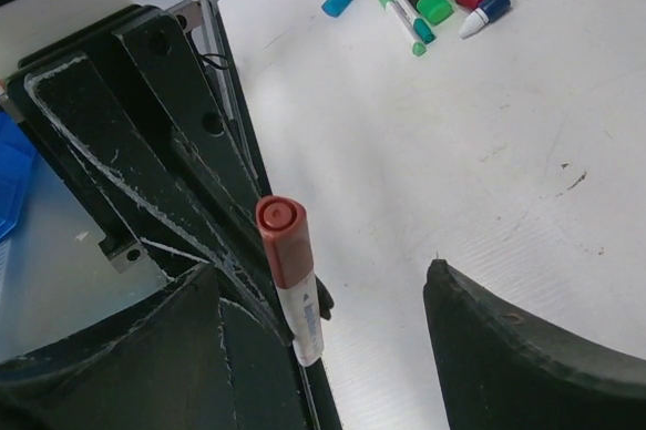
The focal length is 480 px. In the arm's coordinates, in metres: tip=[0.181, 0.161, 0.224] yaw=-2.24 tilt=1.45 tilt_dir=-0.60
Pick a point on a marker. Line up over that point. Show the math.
Marker: pixel (280, 212)
Spot straight below the gripper: (493, 393)
Offset right in the picture ≈ 0.012 m (as if seen from straight overhead; perspective puts the point's pixel left of the landing spot)
Offset up in the picture ≈ -0.002 m
Picture right, in the arm's axes = (cos(yaw), sin(yaw)) = (cos(-2.24), sin(-2.24)) = (-0.620, -0.784)
Picture up, in the arm's axes = (-sin(yaw), cos(yaw)) = (0.784, -0.620)
Move = offset right × picture right + offset up × picture up = 0.012 × (-0.620, -0.784) + (-0.002) × (0.784, -0.620) = (-0.009, -0.008) m
Target = tip + move = (0.181, 0.161) + (-0.009, -0.008) = (0.172, 0.153) m
Length of the move = √((-0.009)² + (-0.008)²) = 0.012 m
Already lined up (within 0.02 m)? 0.012 < 0.02, so yes
